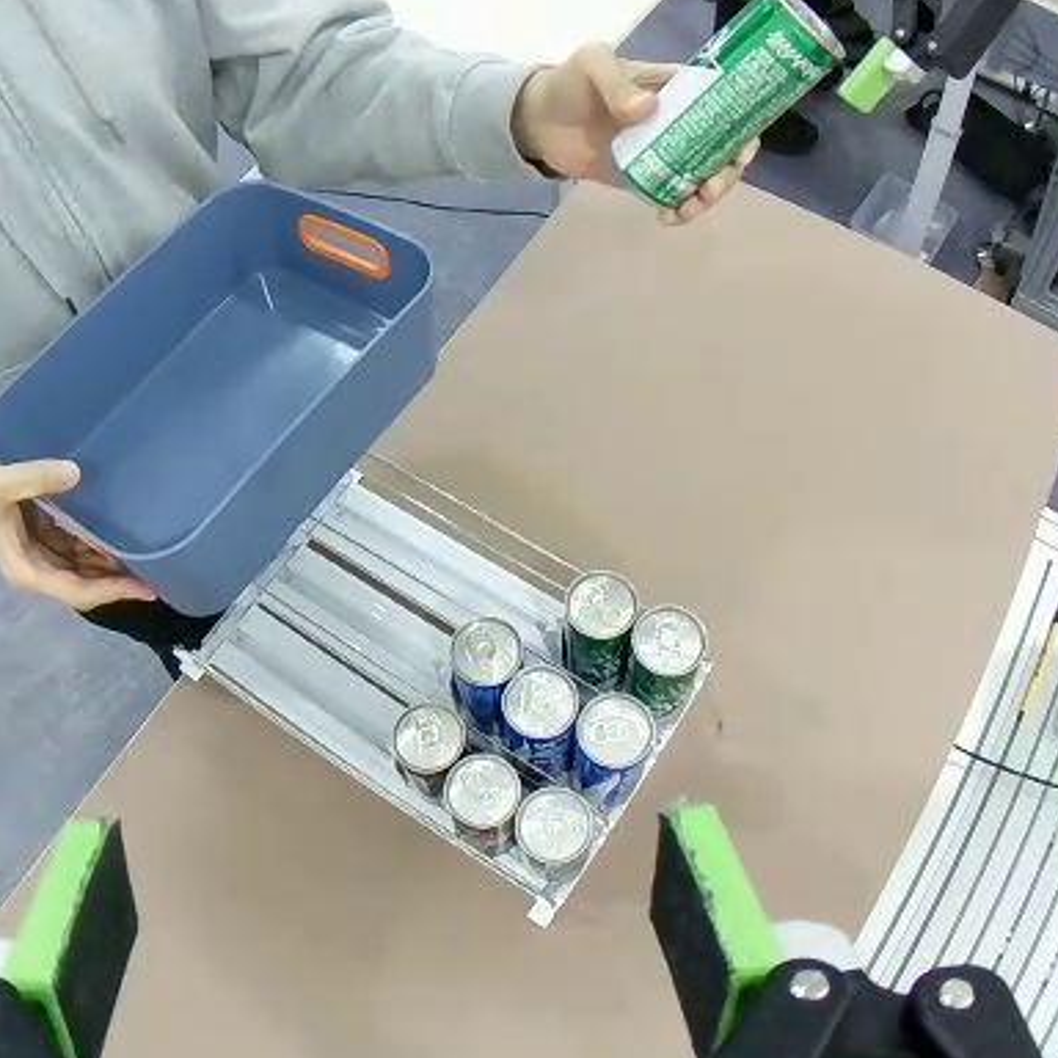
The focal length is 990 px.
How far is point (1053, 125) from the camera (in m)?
2.176
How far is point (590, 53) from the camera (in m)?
0.525
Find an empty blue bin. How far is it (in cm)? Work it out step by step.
Pixel: (216, 381)
Endpoints: (83, 535), (354, 213)
Apparent size = √((354 − 83)² + (535 − 213)²) = 421 px
True size ≈ 29.1 cm
Distance from the camera = focal length × true size ÷ apparent size = 990 × 29.1 ÷ 421 = 68.4 cm
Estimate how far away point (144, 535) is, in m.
0.661
